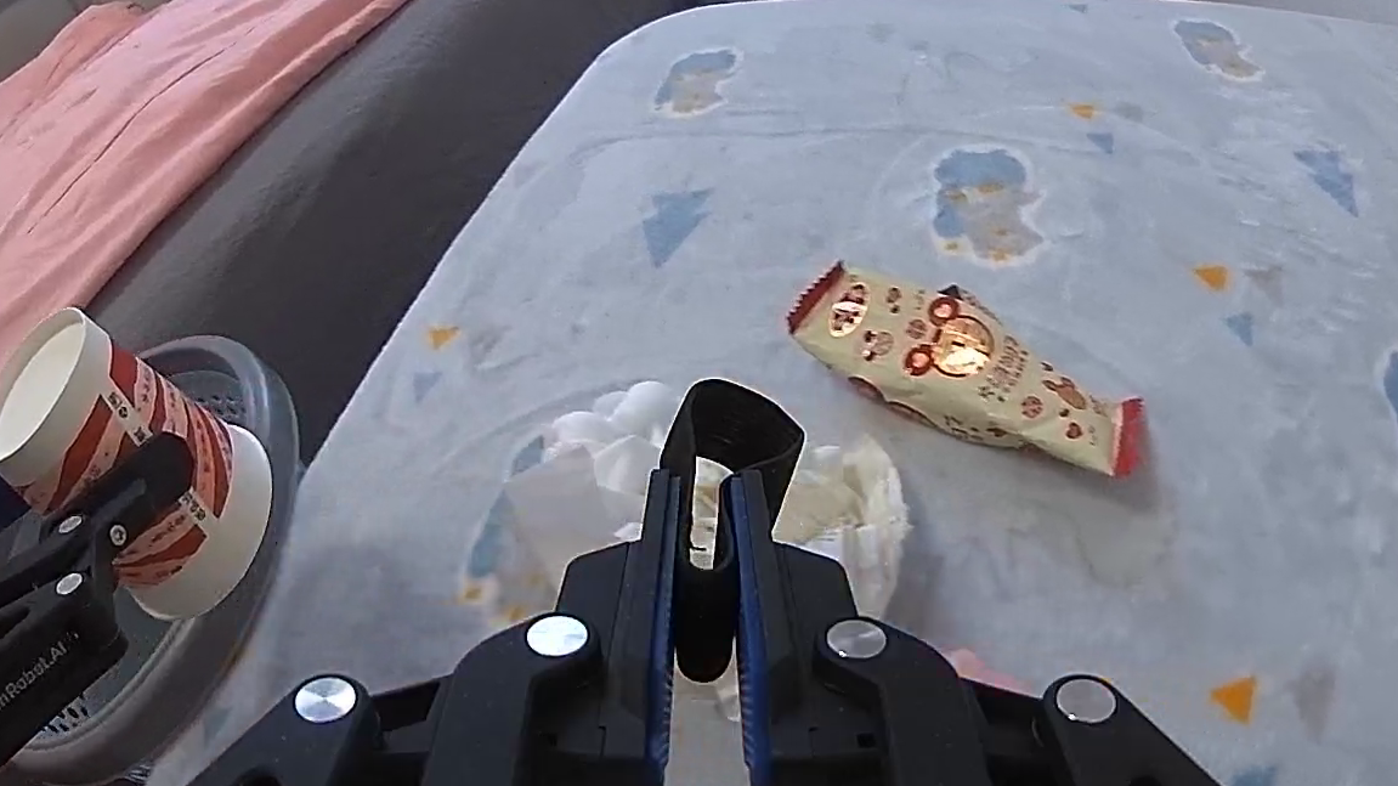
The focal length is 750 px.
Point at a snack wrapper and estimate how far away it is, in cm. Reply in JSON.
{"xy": [960, 380], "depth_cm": 22.5}
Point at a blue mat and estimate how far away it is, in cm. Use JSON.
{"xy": [1251, 526], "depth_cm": 18.2}
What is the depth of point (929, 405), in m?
0.23
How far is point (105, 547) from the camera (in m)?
0.12
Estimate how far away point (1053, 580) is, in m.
0.19
